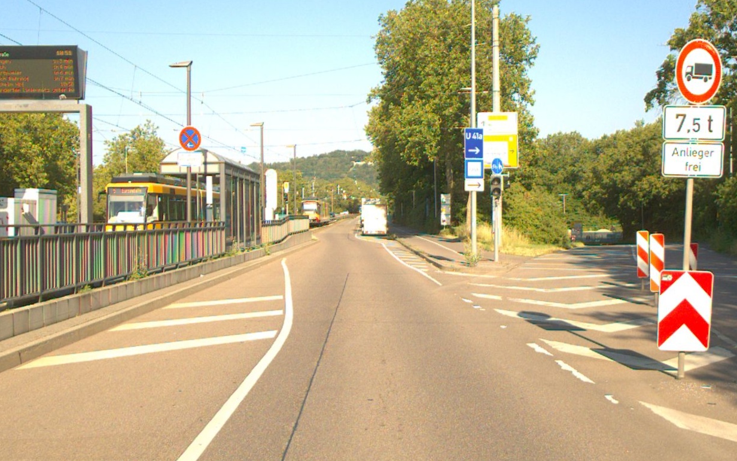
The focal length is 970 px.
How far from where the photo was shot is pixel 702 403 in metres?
8.82

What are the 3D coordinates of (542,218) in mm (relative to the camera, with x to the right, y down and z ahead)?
(13595, -859, 75436)

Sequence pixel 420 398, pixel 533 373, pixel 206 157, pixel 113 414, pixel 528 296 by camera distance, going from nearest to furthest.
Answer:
1. pixel 113 414
2. pixel 420 398
3. pixel 533 373
4. pixel 528 296
5. pixel 206 157

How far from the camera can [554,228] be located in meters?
76.8

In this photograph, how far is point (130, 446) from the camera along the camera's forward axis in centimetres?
696

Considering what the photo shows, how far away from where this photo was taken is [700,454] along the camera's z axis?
6.72m

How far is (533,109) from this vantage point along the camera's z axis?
212 feet

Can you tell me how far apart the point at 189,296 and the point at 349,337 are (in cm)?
645

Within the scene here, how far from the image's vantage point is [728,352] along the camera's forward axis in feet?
39.9

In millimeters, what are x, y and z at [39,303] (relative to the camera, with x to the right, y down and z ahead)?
(-4138, 869, 12231)

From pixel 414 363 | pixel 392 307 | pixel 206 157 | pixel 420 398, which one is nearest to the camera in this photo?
pixel 420 398

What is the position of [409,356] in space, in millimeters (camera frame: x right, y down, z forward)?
(496, 1461, 11773)

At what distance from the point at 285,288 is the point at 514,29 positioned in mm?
41195

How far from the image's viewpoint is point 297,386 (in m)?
9.53

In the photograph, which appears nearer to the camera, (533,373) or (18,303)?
(533,373)

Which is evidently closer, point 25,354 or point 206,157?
point 25,354

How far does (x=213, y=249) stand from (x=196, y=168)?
250cm

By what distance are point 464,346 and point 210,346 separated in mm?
3314

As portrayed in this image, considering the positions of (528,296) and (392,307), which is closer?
(392,307)

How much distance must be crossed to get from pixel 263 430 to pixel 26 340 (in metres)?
5.12

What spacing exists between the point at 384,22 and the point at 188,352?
2591 inches

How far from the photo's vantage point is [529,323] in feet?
51.5

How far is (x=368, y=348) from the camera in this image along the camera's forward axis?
12.5 meters
